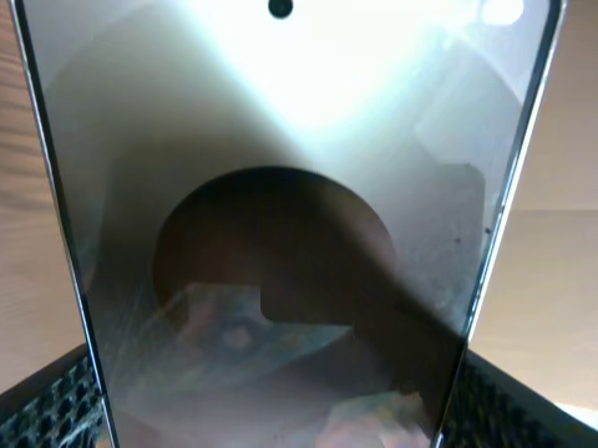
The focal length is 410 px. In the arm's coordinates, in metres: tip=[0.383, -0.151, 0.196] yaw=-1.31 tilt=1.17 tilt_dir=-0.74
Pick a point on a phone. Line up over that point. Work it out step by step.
Phone: at (285, 136)
Going straight down, the gripper lands at: (272, 367)
Gap right in the picture: about -0.027 m, after correcting for the viewing angle (in raw pixels, the point is right of the landing spot)
Gap up in the picture: about 0.046 m
Picture right, in the arm's axes = (cos(yaw), sin(yaw)) = (cos(-1.31), sin(-1.31)) = (0.258, -0.966)
Picture up, in the arm's axes = (-sin(yaw), cos(yaw)) = (0.966, 0.258)
Move = gap right * picture right + gap up * picture up = -0.027 * (0.258, -0.966) + 0.046 * (0.966, 0.258) = (0.037, 0.038) m
Target = tip + move = (0.383, -0.151) + (0.037, 0.038) = (0.420, -0.113) m
Length of the move = sqrt(0.037^2 + 0.038^2) = 0.053 m
Lined up before moving (within 0.02 m)? 0.053 >= 0.02, so no
